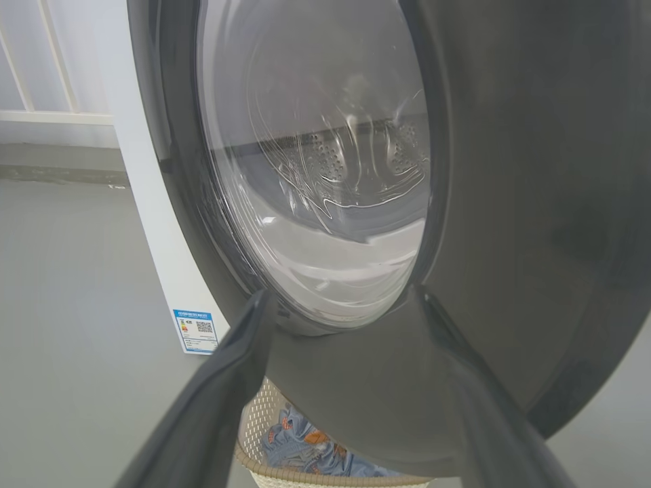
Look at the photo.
line length the spot at pixel <137, 301> to the spot at pixel <638, 459> (mm): 1062
the spot at pixel <68, 118> camera distance (mm): 1325
the spot at pixel <111, 398> to the spot at pixel <68, 118> straight line (mm): 1183
the spot at pixel <137, 301> vs the spot at pixel <638, 459> farther: spot at pixel <137, 301>
closer: the spot at pixel <111, 398> or the spot at pixel <78, 63>: spot at pixel <111, 398>
the spot at pixel <154, 272> depth value (mm): 924
depth to the spot at pixel <135, 354> (mm): 689
